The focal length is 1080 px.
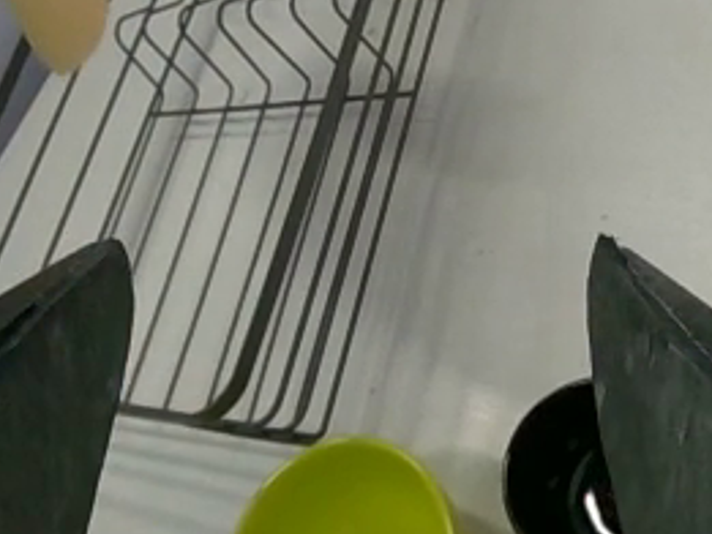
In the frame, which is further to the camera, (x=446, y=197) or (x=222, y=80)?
(x=222, y=80)

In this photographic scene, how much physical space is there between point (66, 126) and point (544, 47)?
0.385 metres

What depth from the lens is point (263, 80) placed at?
2.280ft

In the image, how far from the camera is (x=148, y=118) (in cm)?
74.2

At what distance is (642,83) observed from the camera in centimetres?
53.2

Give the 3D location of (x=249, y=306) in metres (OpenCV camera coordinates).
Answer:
(-0.060, 0.021, 0.615)

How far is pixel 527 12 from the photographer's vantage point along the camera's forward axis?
1.951 feet

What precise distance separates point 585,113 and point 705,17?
3.05 inches

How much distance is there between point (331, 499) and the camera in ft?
1.588

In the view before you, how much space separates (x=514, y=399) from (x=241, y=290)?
0.627 ft

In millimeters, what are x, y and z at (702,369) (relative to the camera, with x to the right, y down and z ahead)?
(31, 9, 97)

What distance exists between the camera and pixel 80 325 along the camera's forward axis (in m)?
0.128

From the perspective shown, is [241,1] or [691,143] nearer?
[691,143]

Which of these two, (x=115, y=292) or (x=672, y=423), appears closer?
(x=672, y=423)

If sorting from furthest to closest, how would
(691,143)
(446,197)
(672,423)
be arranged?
(446,197), (691,143), (672,423)

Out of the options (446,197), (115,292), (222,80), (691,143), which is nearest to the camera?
(115,292)

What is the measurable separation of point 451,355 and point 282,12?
0.989 feet

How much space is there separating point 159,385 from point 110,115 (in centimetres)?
23.6

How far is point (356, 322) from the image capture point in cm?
56.8

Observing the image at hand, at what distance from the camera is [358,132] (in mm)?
625

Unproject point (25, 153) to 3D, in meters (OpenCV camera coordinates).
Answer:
(-0.247, -0.086, 0.807)

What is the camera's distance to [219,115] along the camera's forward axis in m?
0.703
